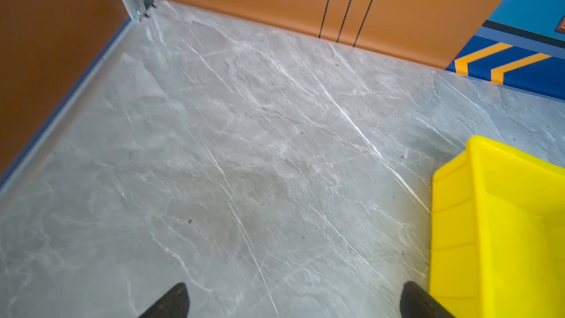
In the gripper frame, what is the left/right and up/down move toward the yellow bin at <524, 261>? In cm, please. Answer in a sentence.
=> To center the yellow bin at <524, 261> on the tool axis, the gripper moves 29 centimeters to the right and 13 centimeters down.
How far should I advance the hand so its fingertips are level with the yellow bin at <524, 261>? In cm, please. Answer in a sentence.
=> Along where the gripper points, the separation between its tips and the yellow bin at <524, 261> is 13 centimeters.
